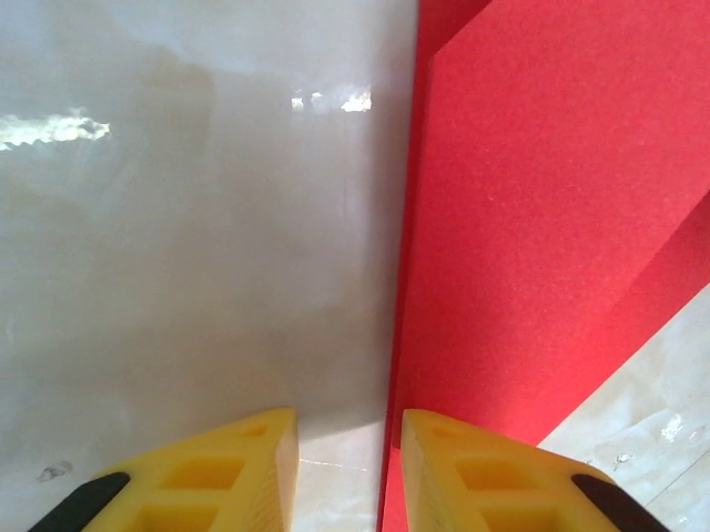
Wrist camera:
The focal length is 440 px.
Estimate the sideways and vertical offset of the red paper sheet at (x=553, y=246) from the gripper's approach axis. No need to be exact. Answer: right 4 cm, then up 3 cm
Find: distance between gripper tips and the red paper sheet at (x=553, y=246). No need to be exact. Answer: 6 cm
